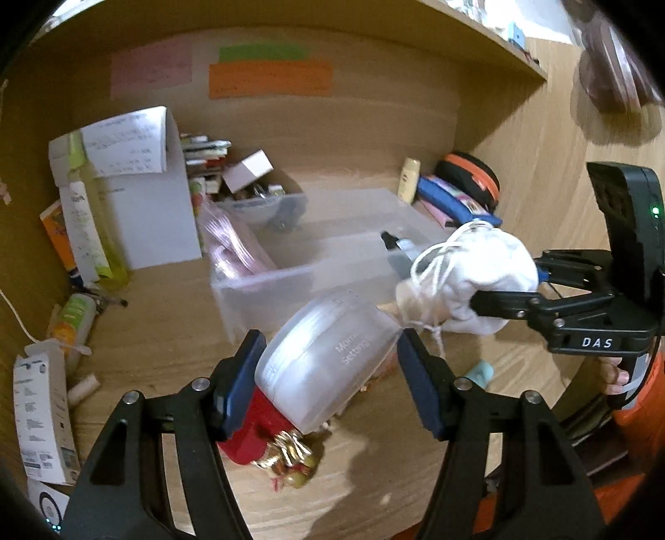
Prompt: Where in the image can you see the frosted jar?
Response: (x=324, y=362)

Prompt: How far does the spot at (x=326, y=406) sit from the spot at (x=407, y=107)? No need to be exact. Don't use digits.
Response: Fifty-three centimetres

